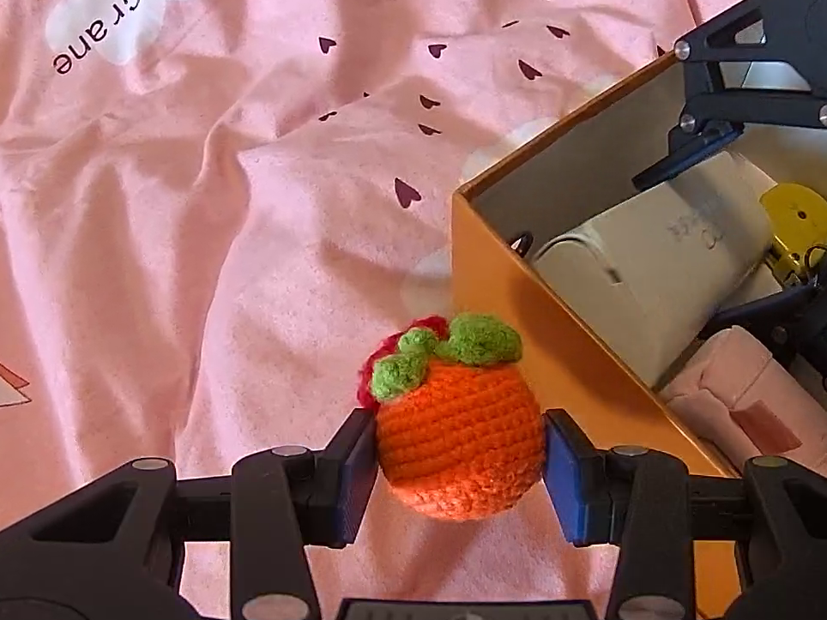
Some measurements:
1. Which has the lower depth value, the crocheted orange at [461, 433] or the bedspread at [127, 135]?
crocheted orange
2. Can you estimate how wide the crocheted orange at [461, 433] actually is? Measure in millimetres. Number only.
33
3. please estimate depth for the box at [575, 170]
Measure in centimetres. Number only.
23.9
